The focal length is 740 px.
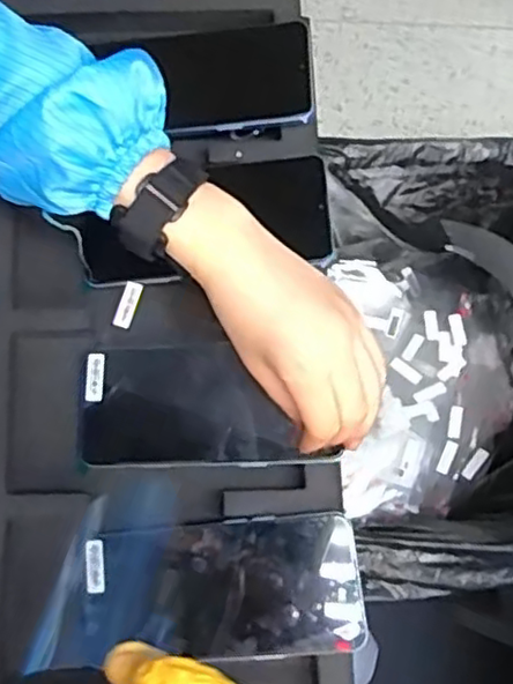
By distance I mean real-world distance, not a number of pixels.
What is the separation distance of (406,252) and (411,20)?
2.479 ft

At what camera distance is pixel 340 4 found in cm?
131.7

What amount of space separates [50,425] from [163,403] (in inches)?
3.05

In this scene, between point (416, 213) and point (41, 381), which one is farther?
point (416, 213)

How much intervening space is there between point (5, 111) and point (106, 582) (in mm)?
278

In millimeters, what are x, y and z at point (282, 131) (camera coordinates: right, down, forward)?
(16, -144, 507)

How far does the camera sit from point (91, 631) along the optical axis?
431 millimetres

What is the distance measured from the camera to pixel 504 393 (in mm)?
734

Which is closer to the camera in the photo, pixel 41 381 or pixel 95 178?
pixel 95 178

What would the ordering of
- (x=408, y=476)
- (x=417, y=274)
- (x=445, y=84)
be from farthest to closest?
(x=445, y=84), (x=417, y=274), (x=408, y=476)

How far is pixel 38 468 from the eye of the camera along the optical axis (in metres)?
0.459

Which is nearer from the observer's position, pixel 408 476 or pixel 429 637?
pixel 408 476

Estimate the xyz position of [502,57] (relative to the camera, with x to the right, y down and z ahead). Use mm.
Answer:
(407, -480, 1289)

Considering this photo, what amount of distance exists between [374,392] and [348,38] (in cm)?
106.3

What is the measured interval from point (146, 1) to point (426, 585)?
1.488 feet

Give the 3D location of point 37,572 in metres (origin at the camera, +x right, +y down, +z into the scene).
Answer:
(-0.133, 0.139, 0.435)

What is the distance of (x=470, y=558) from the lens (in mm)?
518

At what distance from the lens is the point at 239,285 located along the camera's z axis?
0.392 meters

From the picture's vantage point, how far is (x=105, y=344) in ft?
1.562

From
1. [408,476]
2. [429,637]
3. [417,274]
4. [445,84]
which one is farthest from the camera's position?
[445,84]

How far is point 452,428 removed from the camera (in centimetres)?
71.9

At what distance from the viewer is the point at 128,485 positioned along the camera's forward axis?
46.6 cm

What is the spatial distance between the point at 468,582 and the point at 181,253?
0.307 m
